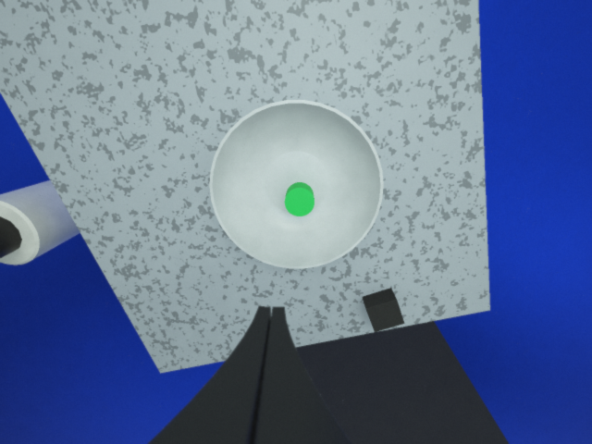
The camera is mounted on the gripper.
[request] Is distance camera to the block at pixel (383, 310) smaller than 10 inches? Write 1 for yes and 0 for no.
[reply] 0
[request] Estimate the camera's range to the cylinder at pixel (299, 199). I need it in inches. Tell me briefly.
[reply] 13.2 inches or so.
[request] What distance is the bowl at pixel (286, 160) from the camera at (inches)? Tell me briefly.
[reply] Close to 13.6 inches.
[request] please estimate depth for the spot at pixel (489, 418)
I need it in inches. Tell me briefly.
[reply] Somewhere near 20.9 inches.
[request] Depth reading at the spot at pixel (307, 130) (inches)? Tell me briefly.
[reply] 12.8 inches or so.
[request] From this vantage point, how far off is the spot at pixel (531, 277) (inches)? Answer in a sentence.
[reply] The camera is 46.1 inches from the spot at pixel (531, 277).
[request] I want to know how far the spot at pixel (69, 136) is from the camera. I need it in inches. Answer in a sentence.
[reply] The camera is 13.6 inches from the spot at pixel (69, 136).
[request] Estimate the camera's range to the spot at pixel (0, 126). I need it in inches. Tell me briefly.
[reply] 39.5 inches from the camera.
